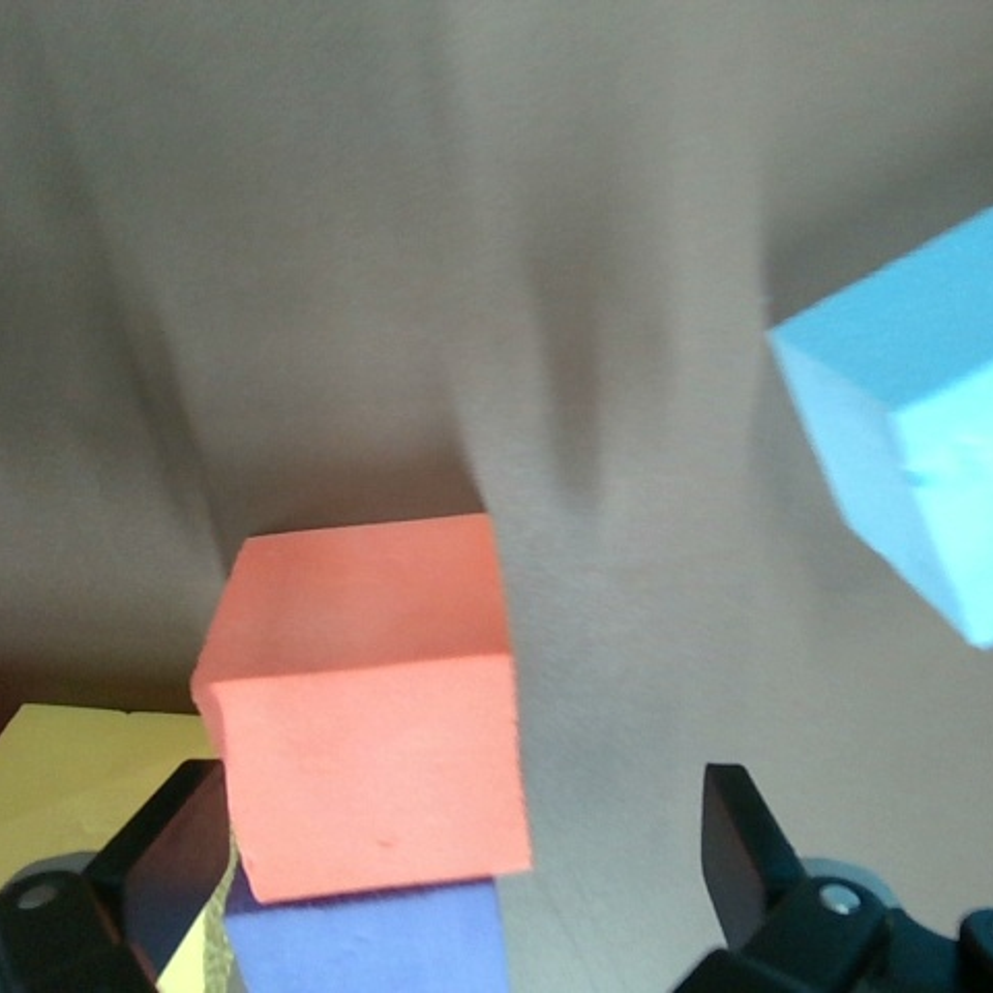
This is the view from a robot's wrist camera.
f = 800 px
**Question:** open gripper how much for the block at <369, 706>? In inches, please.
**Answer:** Probably around 2.2 in.

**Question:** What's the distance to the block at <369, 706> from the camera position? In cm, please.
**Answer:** 14.7 cm, roughly.

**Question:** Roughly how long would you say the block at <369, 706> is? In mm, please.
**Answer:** I'd guess 81 mm.

